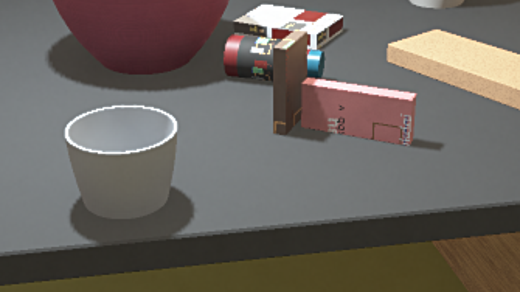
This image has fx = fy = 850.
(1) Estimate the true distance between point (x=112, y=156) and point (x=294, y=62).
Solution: Around 23.4 cm
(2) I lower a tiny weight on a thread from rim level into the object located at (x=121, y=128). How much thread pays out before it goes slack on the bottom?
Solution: Around 5.6 cm
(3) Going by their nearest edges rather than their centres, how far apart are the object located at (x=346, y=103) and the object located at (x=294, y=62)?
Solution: Around 0.6 cm
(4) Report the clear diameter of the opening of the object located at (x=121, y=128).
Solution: Around 8.7 cm
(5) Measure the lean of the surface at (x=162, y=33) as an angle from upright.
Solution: Around 25°
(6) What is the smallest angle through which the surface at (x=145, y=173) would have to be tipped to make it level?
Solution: Around 83°
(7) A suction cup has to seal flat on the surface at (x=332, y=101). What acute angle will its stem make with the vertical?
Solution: Around 90°
